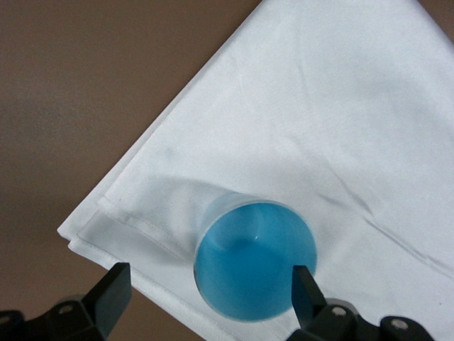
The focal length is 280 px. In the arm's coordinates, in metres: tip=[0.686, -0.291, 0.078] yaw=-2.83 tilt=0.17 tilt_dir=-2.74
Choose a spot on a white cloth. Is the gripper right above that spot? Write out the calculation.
White cloth: pixel (319, 113)
Where the gripper would land: (203, 240)
Offset right in the picture: about 0.108 m
Offset up in the picture: about 0.109 m
Picture right, in the arm's axes = (cos(yaw), sin(yaw)) = (cos(-2.83), sin(-2.83)) = (-0.952, -0.307)
Picture up, in the arm's axes = (-sin(yaw), cos(yaw)) = (0.307, -0.952)
Move = offset right * picture right + offset up * picture up = 0.108 * (-0.952, -0.307) + 0.109 * (0.307, -0.952) = (-0.069, -0.137) m
New position = tip + move = (0.686, -0.291) + (-0.069, -0.137) = (0.617, -0.428) m
Length of the move = sqrt((-0.069)^2 + (-0.137)^2) = 0.153 m
Lined up (within 0.02 m)? 0.153 >= 0.02, so no
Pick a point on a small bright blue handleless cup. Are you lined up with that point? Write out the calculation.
Small bright blue handleless cup: pixel (254, 239)
Where the gripper would land: (203, 240)
Offset right in the picture: about 0.046 m
Offset up in the picture: about -0.003 m
Picture right, in the arm's axes = (cos(yaw), sin(yaw)) = (cos(-2.83), sin(-2.83)) = (-0.952, -0.307)
Picture up, in the arm's axes = (-sin(yaw), cos(yaw)) = (0.307, -0.952)
Move = offset right * picture right + offset up * picture up = 0.046 * (-0.952, -0.307) + (-0.003) * (0.307, -0.952) = (-0.045, -0.011) m
New position = tip + move = (0.686, -0.291) + (-0.045, -0.011) = (0.641, -0.302) m
Length of the move = sqrt((-0.045)^2 + (-0.011)^2) = 0.046 m
Lined up (within 0.02 m)? 0.046 >= 0.02, so no
